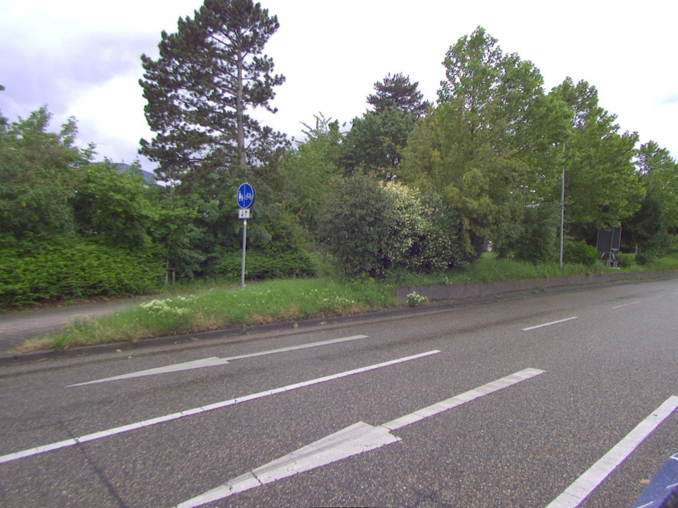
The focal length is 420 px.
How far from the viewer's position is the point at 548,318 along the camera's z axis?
10.0m

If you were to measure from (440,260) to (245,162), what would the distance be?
40.1ft

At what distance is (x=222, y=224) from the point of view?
62.4 feet

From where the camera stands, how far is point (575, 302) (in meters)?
13.5

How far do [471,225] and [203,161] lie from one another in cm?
1214

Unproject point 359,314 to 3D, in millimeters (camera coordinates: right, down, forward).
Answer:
(523, 1436, 10357)

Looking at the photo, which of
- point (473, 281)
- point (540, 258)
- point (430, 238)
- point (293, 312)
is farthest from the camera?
point (540, 258)

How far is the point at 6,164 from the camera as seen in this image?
426 inches

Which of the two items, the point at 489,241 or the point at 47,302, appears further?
the point at 489,241

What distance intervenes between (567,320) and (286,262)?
1298 cm

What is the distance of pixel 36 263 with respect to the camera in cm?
1086

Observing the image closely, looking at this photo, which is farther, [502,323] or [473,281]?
[473,281]

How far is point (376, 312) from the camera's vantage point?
10.7 meters

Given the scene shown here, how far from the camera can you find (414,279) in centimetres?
1267

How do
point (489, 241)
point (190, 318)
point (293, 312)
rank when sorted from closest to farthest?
1. point (190, 318)
2. point (293, 312)
3. point (489, 241)

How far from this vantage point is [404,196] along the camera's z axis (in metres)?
13.0

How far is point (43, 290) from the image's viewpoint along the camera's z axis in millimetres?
11166

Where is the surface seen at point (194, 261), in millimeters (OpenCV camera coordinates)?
(-6075, 304, 17878)

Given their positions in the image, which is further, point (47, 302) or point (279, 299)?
point (47, 302)

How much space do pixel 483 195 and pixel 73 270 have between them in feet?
41.7

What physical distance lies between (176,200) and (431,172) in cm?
1119

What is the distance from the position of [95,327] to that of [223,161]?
13.3 metres

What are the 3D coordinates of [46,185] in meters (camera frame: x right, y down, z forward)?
(-7.32, -1.65, 10.66)
